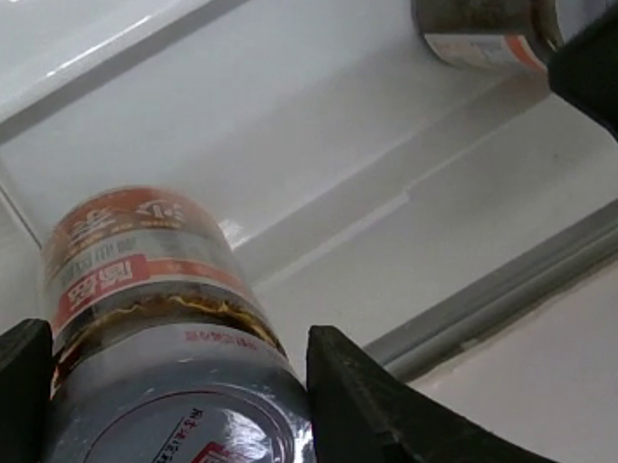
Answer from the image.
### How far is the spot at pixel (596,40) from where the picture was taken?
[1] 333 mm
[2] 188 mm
[2]

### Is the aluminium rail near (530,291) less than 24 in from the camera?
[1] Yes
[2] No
[1]

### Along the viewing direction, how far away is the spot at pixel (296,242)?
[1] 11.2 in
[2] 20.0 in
[1]

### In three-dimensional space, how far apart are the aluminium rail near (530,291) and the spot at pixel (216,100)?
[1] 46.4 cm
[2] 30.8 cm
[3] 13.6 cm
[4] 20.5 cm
[4]

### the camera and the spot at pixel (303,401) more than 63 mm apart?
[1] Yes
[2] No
[1]

